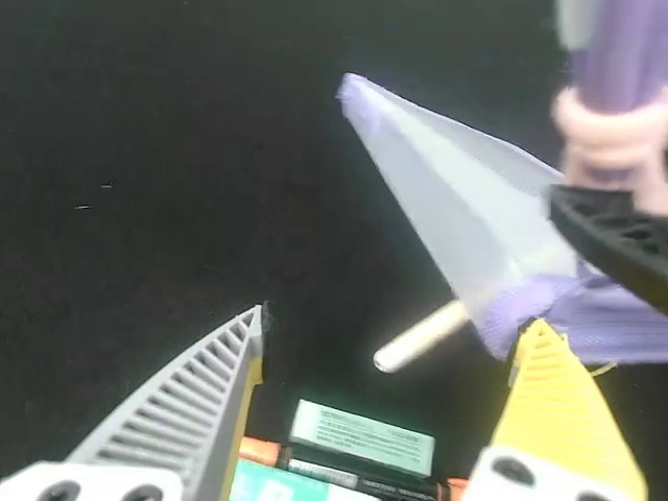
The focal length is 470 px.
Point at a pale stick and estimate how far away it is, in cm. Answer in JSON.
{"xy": [423, 338], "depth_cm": 25.8}
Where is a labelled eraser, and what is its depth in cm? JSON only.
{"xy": [362, 436], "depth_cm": 21.7}
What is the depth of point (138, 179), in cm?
30.8
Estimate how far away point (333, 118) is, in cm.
36.2
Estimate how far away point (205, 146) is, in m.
0.33
